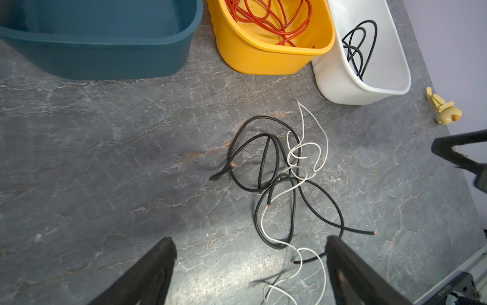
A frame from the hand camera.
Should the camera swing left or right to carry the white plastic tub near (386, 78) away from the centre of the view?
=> Left.
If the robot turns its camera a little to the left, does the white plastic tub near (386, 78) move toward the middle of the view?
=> No.
